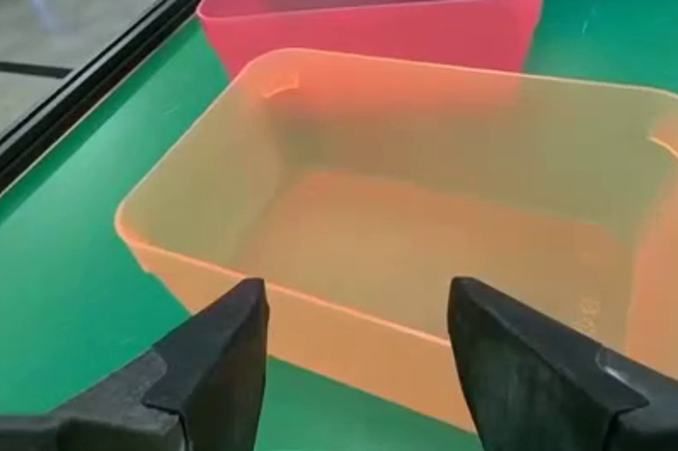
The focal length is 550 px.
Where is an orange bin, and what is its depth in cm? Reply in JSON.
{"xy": [438, 247], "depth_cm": 27.2}
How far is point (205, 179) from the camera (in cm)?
26.4
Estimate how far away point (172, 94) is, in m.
0.408
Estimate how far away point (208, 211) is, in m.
0.270
